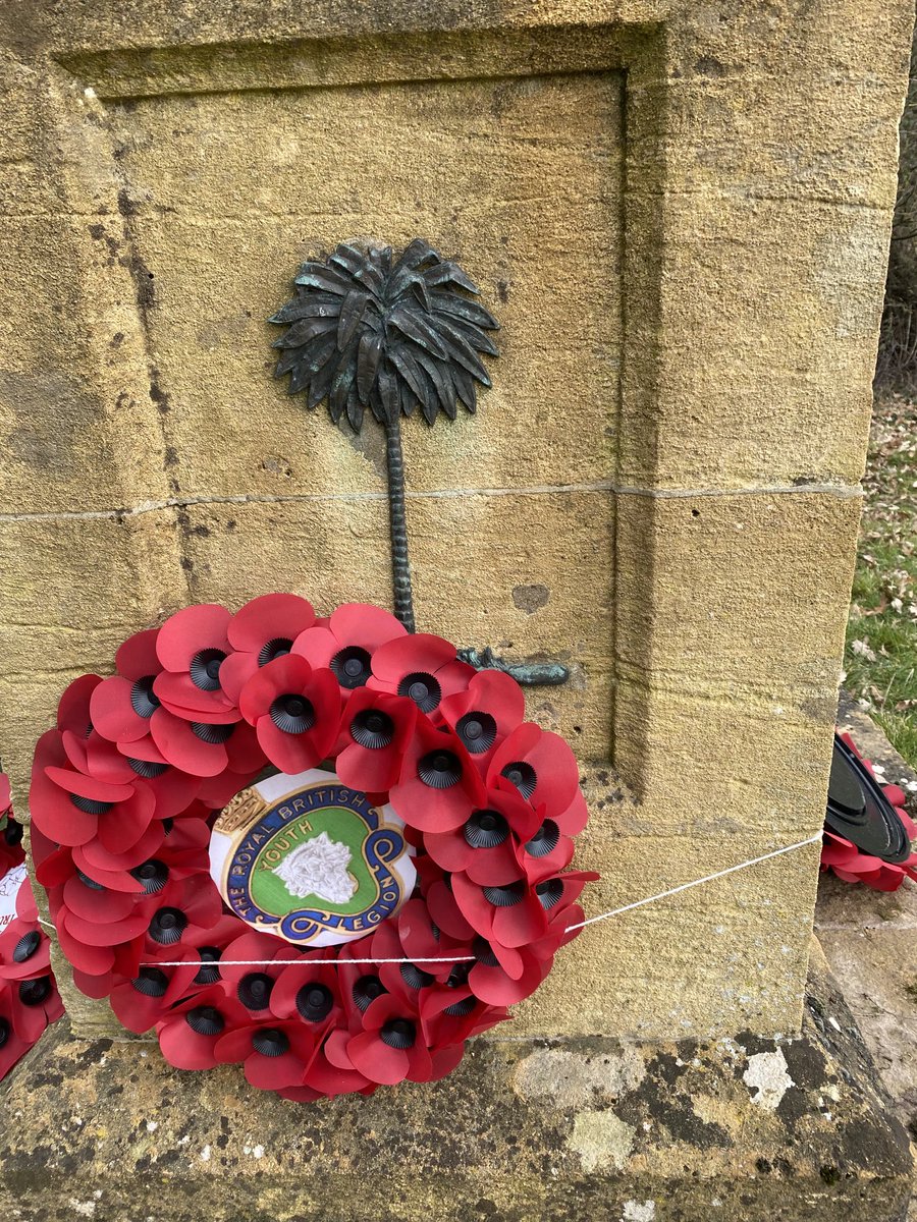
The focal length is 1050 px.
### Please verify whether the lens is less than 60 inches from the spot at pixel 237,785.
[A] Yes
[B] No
[A] Yes

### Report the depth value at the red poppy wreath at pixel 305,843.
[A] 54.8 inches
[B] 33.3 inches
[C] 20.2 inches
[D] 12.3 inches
[B] 33.3 inches

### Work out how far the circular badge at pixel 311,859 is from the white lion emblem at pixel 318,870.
0.4 inches

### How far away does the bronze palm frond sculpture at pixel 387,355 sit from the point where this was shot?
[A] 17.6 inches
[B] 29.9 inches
[B] 29.9 inches

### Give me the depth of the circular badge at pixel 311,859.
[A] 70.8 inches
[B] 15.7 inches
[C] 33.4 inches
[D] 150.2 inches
[C] 33.4 inches

